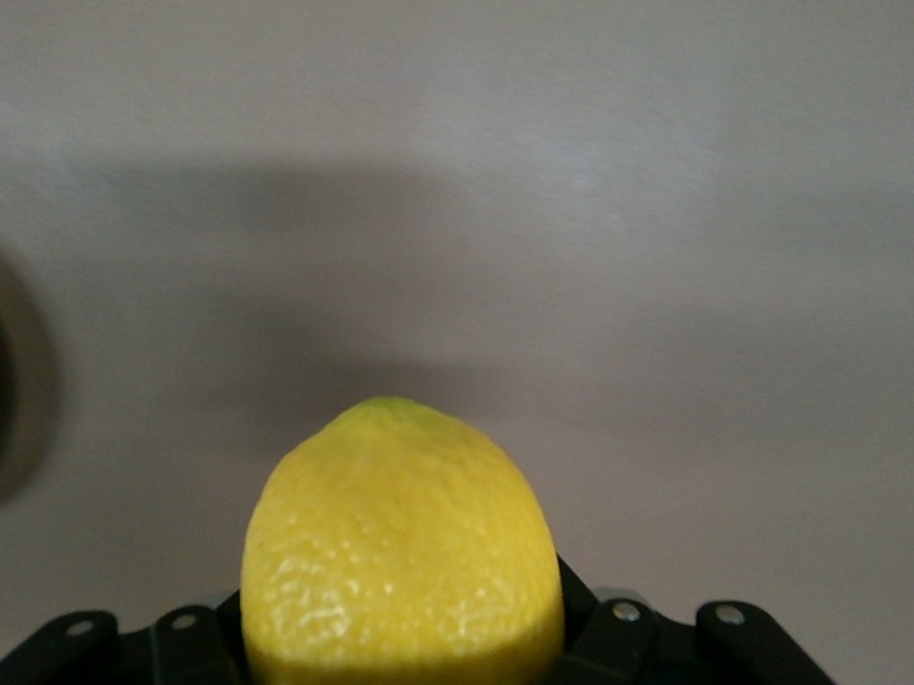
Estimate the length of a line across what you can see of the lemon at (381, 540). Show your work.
Actual size ≈ 6.2 cm
Endpoints: (246, 540), (551, 540)
Size in the image = 551 − 246 = 305 px
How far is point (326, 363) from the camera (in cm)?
27.5
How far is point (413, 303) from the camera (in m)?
0.268
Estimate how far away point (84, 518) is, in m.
0.290
